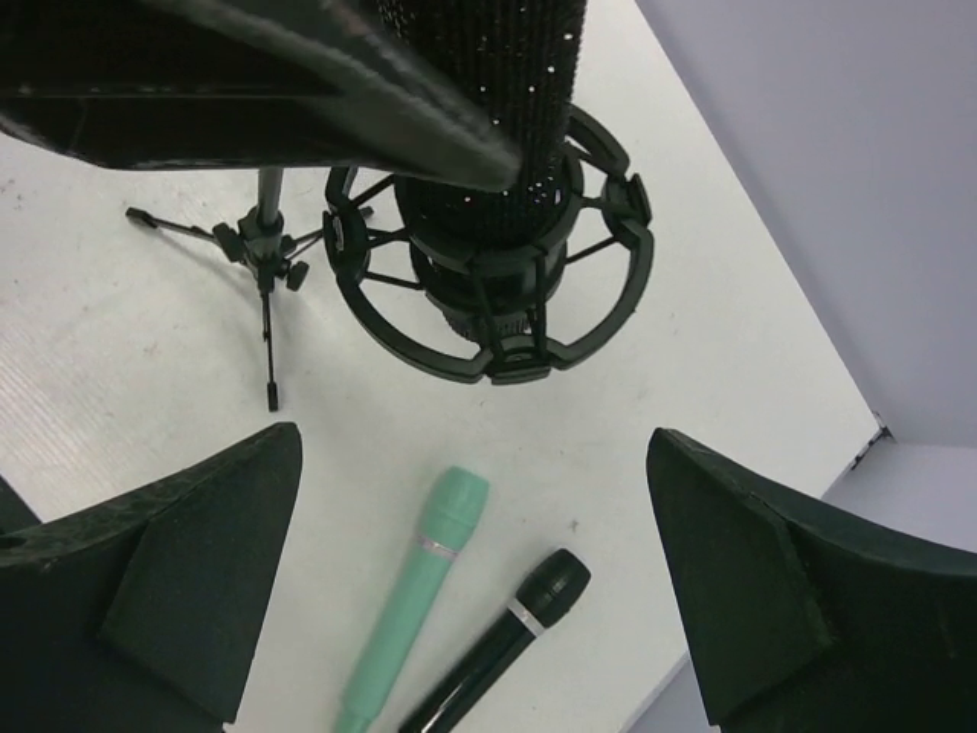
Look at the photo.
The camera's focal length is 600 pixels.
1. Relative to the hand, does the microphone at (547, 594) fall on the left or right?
right
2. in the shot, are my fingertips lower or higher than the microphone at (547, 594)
higher
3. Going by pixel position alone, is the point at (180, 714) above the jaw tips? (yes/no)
no
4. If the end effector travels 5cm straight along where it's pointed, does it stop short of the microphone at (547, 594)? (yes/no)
yes
